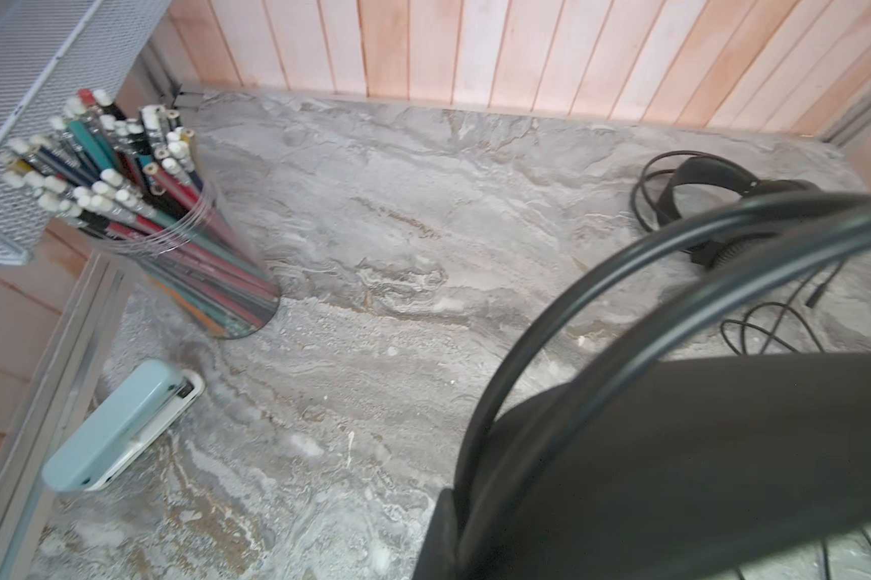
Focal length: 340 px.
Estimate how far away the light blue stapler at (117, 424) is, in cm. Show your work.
Real size ≈ 4.9 cm
Edges: (98, 405), (143, 450)
Size in the image = √((143 − 98)² + (450 − 405)²) = 64 px
Depth = focal length × real size ÷ size in the image = 340 × 4.9 ÷ 64 = 26.0 cm
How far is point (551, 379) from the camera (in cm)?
37.3
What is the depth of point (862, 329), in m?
0.468
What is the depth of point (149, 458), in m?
0.292
